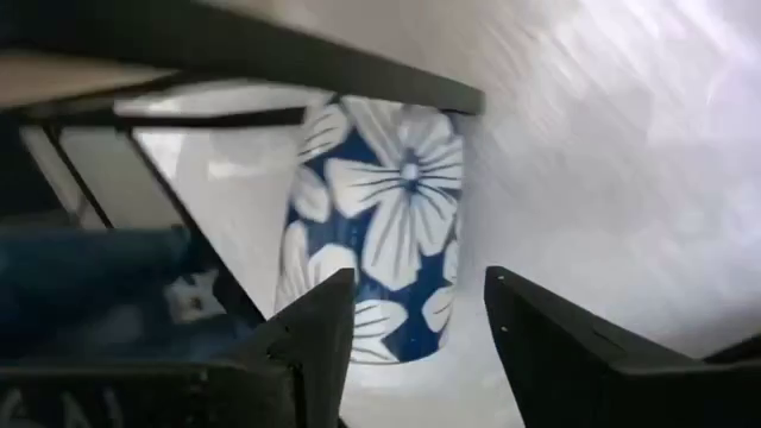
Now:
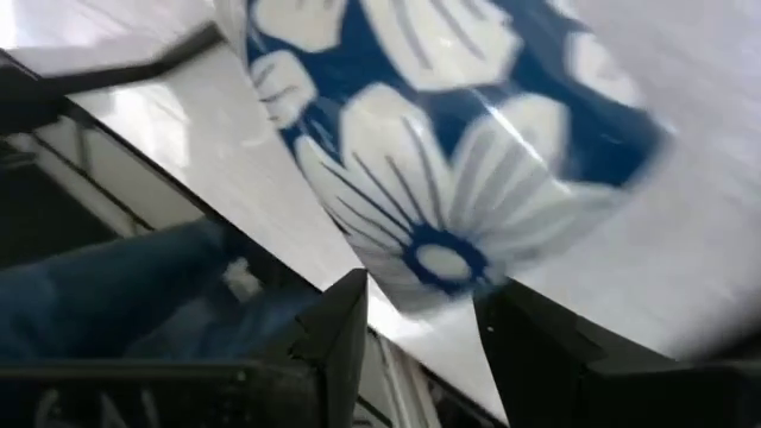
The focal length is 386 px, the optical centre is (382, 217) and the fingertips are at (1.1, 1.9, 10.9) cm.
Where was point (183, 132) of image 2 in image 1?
[181, 142]
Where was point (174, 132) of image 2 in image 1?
[176, 142]
